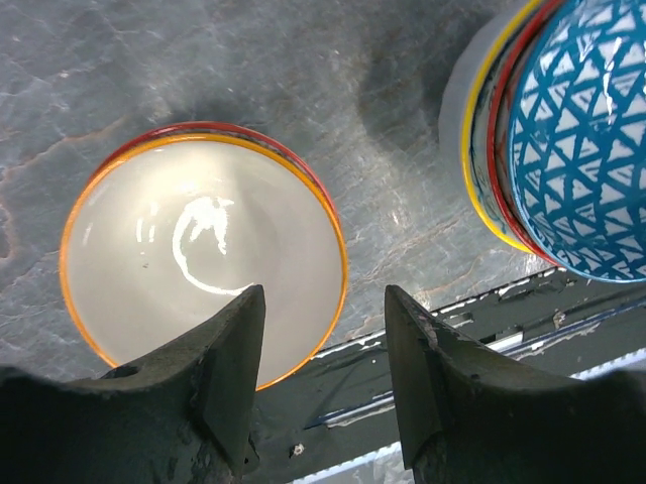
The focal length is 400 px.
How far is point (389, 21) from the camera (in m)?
0.201
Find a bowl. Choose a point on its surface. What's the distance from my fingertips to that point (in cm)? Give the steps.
Where the fingertips would meet: at (322, 292), depth ≈ 14.9 cm
Bowl: at (165, 279), depth ≈ 18.3 cm
Ahead = object depth − fingertip depth = 18.3 − 14.9 = 3.4 cm
Right of the fingertips ≈ -7.4 cm
Down from the fingertips ≈ -0.1 cm
Straight-line distance = √(ahead² + right² + down²) = √(3.4² + (-7.4)² + (-0.1)²) = 8.1 cm
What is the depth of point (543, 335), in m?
0.311
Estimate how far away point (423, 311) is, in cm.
11.4
